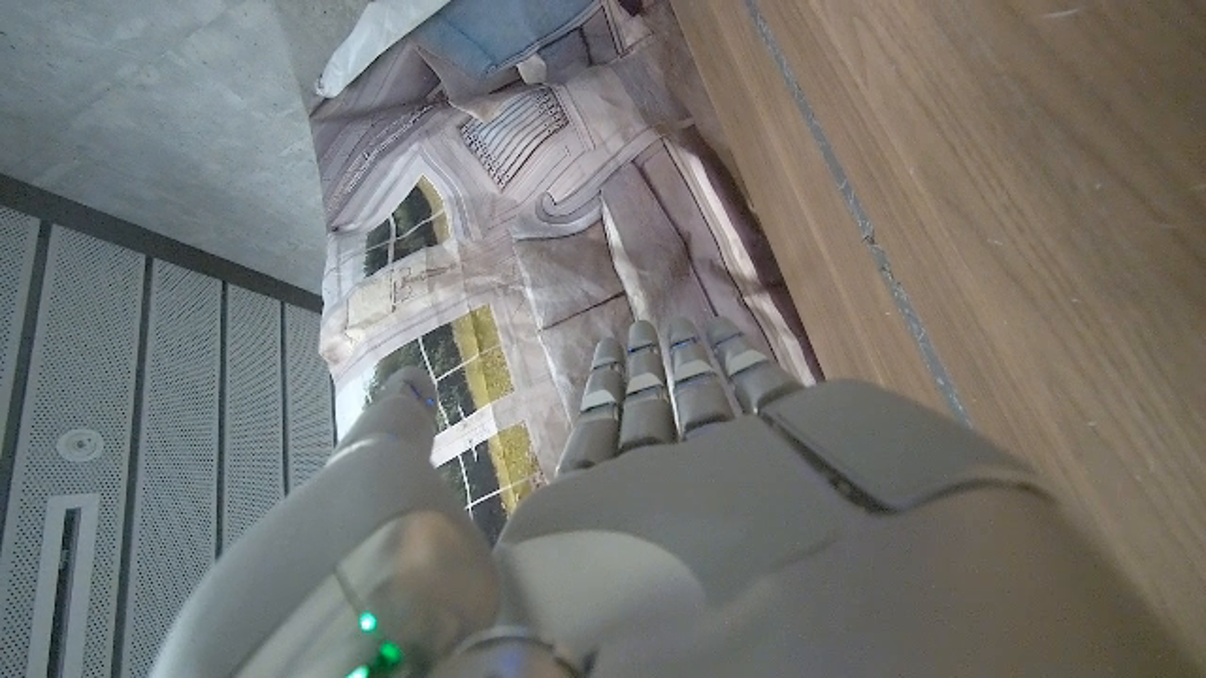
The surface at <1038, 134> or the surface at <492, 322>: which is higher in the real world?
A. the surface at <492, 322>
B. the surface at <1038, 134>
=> A
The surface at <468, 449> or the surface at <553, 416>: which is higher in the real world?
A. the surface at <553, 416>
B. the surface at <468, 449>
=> B
